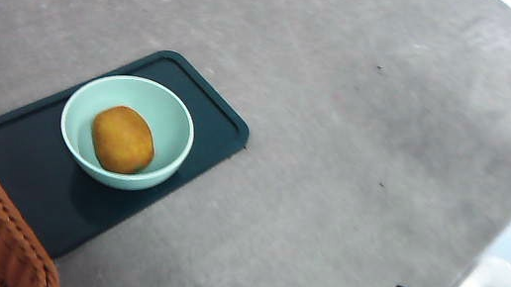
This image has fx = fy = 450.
Prompt: To centre the bowl @ (x=162, y=109) in the next shot, should the wrist yaw right or left?
Response: left

Prompt: If this photo were rotated a quarter turn anticlockwise, which part would the bowl @ (x=162, y=109) end up in, bottom or top?
Response: bottom

